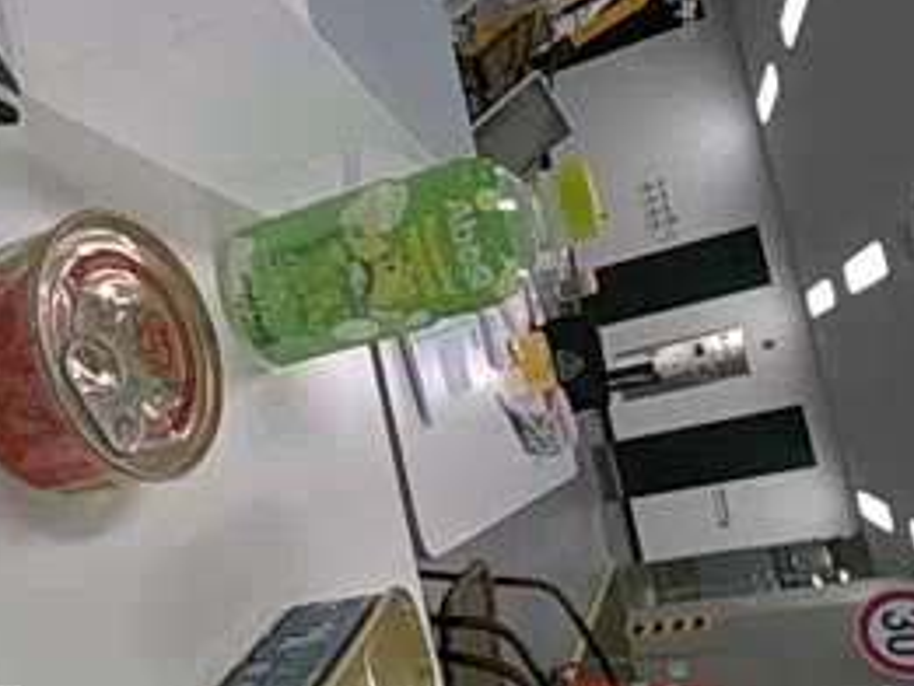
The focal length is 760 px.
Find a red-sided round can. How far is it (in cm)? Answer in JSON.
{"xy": [82, 344], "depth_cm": 19.2}
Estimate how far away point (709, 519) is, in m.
6.86
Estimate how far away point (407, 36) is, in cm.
45.9
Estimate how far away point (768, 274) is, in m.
6.68
